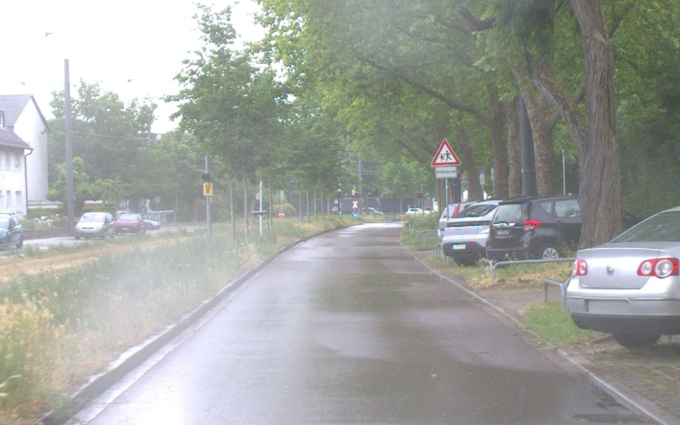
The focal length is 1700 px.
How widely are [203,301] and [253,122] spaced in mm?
26041

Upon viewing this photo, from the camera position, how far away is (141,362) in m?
15.9

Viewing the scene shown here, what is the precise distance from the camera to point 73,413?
11.6 m

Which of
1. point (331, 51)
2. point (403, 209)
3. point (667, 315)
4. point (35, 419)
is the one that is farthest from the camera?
point (331, 51)

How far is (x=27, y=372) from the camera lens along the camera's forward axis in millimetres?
11626

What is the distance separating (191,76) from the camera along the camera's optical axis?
48.8 metres

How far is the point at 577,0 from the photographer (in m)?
33.6

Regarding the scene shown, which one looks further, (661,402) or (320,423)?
(661,402)

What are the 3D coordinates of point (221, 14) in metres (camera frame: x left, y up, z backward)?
(3.33, 5.55, -48.12)

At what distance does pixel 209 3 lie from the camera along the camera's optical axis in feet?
157

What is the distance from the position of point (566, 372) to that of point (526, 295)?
11523 mm

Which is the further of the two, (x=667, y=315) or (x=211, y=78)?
(x=211, y=78)

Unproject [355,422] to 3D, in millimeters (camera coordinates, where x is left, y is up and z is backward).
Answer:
(-110, -1498, -12198)

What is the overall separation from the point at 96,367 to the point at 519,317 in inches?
401

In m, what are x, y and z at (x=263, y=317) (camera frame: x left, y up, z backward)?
(1.06, -1.44, -23.47)

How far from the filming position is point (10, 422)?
10.5 metres

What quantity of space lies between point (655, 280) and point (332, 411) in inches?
176

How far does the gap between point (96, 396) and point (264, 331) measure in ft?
27.4

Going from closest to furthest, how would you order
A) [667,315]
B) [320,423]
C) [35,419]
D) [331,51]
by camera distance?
[35,419], [320,423], [667,315], [331,51]

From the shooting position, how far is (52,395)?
11.8m

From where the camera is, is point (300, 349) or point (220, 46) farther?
point (220, 46)

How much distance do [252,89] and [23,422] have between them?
37627 millimetres

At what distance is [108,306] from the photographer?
66.6ft
